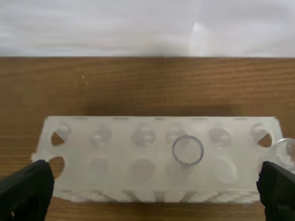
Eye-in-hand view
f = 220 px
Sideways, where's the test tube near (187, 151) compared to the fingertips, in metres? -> Right by 0.019 m.
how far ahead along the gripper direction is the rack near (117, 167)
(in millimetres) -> About 38 mm.
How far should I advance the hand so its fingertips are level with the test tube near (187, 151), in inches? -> About 2.0 in.
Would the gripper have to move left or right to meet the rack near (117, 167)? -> Left.
